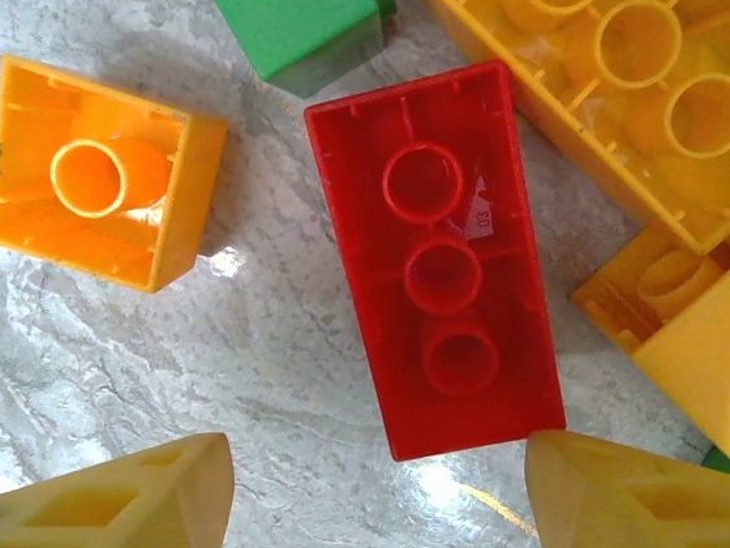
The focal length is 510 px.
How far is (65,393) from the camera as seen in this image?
0.398 ft

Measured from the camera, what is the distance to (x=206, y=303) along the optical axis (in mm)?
113

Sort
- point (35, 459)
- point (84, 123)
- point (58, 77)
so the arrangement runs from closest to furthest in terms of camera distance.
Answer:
1. point (58, 77)
2. point (84, 123)
3. point (35, 459)

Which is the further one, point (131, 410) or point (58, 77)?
point (131, 410)

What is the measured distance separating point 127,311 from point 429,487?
8.1 cm

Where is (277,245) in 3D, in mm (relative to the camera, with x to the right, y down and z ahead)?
(-19, -6, 109)

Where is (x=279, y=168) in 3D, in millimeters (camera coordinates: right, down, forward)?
(-17, -22, 105)

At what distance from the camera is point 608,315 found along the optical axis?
9.7cm

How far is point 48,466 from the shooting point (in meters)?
0.13

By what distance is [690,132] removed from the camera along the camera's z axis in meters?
0.09

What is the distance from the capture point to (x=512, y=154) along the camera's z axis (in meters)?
0.08

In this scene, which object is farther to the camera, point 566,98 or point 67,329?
point 67,329

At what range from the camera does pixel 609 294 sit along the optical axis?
0.327ft

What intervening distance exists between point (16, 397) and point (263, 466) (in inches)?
2.41

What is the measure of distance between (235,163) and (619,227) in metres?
0.08

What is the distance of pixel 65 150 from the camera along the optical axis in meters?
0.09

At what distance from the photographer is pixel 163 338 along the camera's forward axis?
0.381 feet

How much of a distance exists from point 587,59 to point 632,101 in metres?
0.01

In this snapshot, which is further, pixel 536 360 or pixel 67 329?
pixel 67 329

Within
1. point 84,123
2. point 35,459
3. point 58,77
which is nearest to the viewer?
point 58,77

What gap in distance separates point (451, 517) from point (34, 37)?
139mm

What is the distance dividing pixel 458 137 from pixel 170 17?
0.06 m

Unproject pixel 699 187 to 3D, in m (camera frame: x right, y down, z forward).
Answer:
(0.057, -0.015, 0.085)
